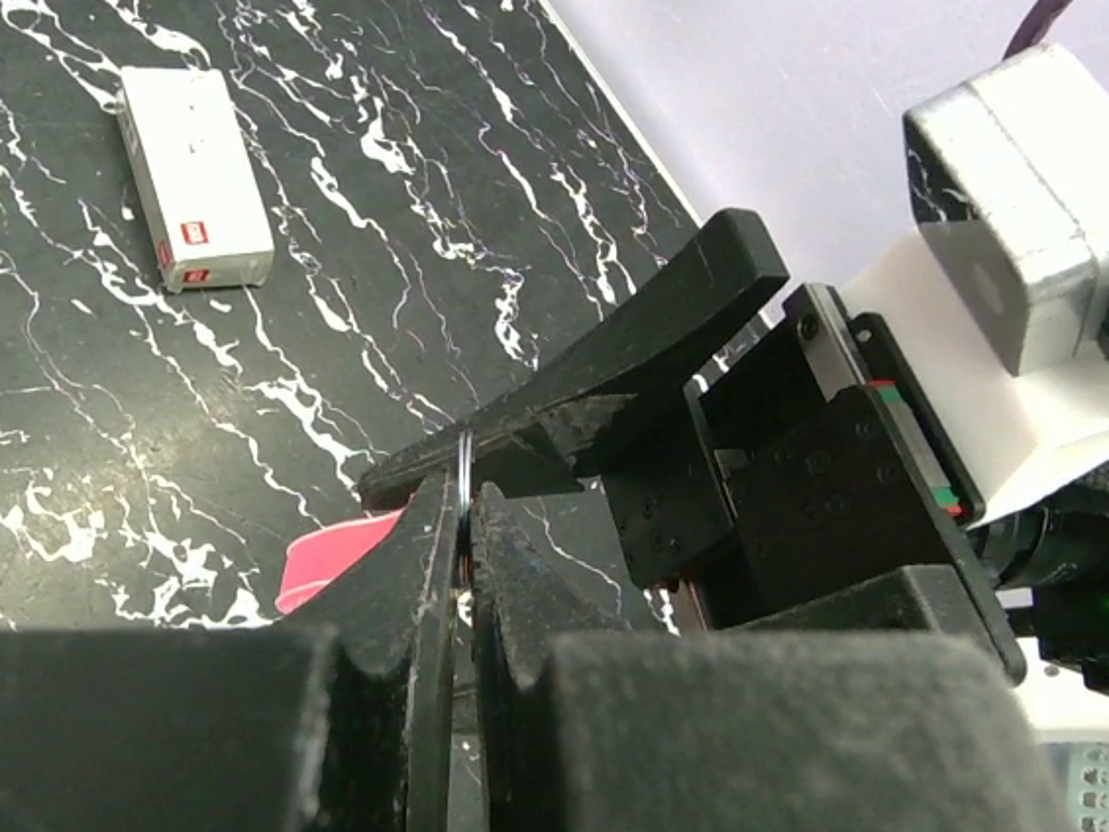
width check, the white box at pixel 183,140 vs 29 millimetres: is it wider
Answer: yes
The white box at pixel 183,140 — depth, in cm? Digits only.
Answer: 39.9
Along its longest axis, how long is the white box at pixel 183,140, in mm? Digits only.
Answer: 119
